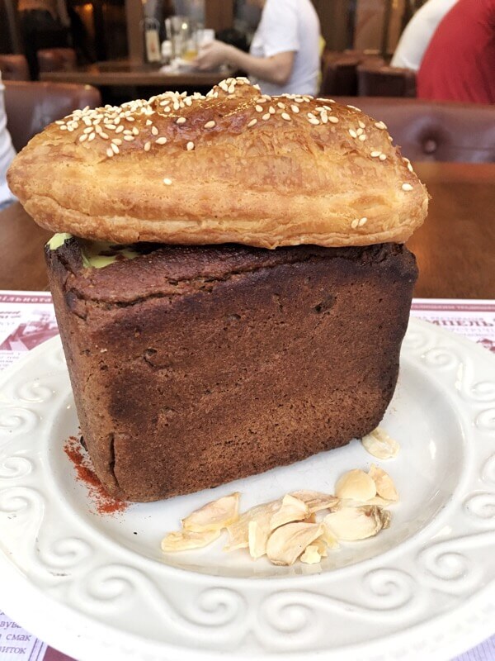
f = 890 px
What's the distance from my viewpoint to the fried garlic slice @ column 356, row 522?
0.287 m

How long is the fried garlic slice @ column 356, row 522 at its longest point?
0.021 m

Can you measure the dark rye bread loaf @ column 227, row 355 to the golden brown pastry @ column 219, row 171?
0.061 m

Looking at this photo, what's the depth of the dark rye bread loaf?
0.299 m

